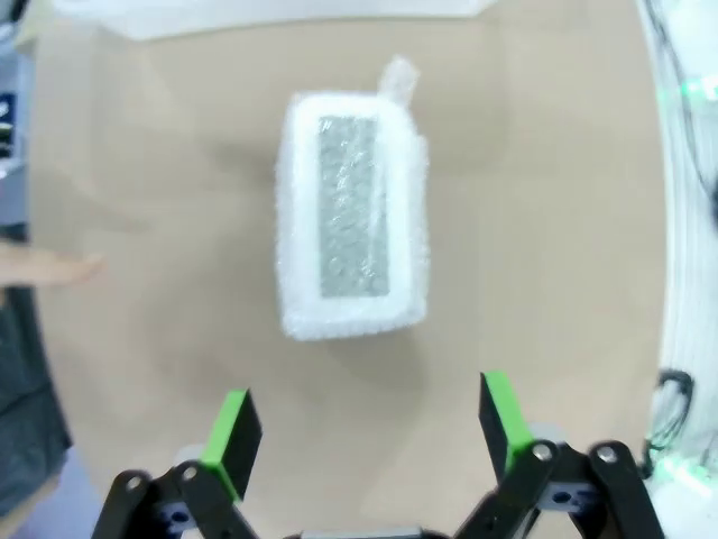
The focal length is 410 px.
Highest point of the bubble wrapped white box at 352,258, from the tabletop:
7.1 cm
